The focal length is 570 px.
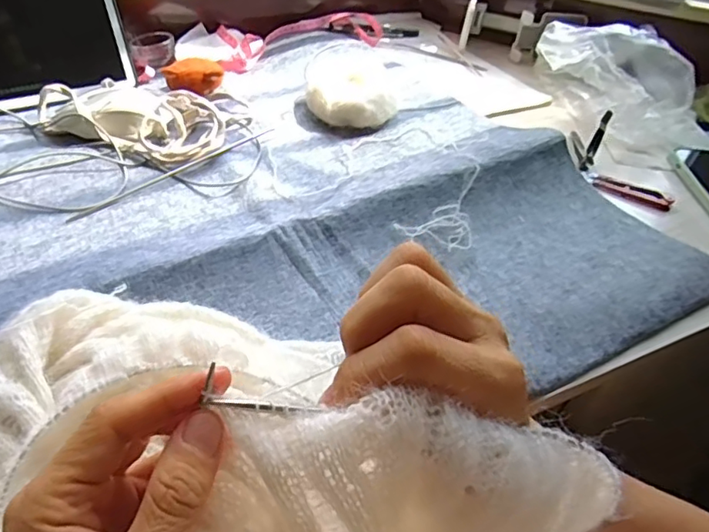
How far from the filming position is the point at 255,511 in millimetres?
196

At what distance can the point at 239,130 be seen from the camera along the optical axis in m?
0.583

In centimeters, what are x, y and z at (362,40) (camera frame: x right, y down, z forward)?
(0.9, -32.6, 80.7)

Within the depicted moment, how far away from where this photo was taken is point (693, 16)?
76.4 centimetres

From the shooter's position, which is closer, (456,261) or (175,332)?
(175,332)

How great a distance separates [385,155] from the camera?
23.06 inches

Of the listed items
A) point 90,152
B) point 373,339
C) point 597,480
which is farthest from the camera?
point 90,152

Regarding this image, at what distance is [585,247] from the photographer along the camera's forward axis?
1.678ft

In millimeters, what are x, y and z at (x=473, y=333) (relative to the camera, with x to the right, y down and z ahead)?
(41, 24, 211)

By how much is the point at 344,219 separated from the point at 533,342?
0.552 feet

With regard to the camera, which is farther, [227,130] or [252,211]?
[227,130]

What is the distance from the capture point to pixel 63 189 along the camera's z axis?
48.3 centimetres

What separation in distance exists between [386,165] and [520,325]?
0.704ft

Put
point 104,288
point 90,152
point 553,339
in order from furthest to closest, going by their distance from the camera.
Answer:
point 90,152
point 553,339
point 104,288

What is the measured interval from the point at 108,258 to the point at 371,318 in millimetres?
283

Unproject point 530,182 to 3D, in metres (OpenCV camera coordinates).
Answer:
(0.162, -0.080, 0.553)

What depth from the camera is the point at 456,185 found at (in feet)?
1.695

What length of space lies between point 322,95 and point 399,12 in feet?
1.259

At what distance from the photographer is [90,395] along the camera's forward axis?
26.6 centimetres

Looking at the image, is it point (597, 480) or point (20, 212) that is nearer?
point (597, 480)

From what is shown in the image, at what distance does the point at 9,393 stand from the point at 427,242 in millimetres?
324

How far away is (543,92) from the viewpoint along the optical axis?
29.47 inches

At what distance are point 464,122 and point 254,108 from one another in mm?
236
